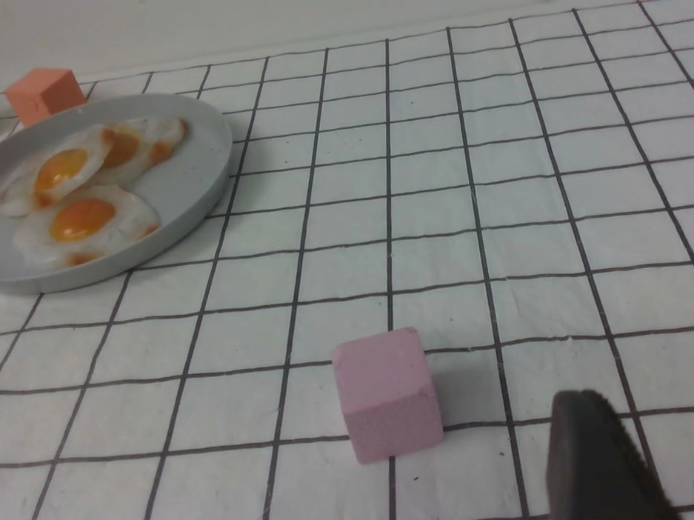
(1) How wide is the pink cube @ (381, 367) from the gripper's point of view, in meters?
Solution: approx. 0.034 m
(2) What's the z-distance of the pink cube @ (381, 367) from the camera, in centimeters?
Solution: approx. 25.2 cm
